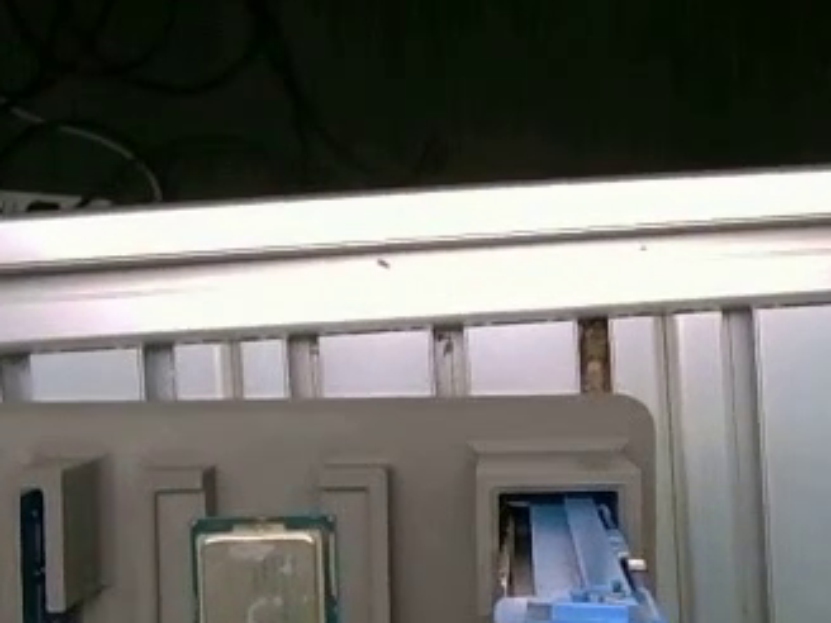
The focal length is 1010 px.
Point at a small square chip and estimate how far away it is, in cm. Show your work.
Pixel: (264, 573)
Opposite edges: (197, 591), (333, 586)
Size in pixels = sqrt((333 - 197)^2 + (591 - 586)^2) = 136 px
Physical size ≈ 3.5 cm
Distance from the camera = focal length * physical size / size in pixels = 1010 * 3.5 / 136 = 26.0 cm
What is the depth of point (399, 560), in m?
0.27
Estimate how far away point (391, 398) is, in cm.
27.0
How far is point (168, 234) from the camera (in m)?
0.27
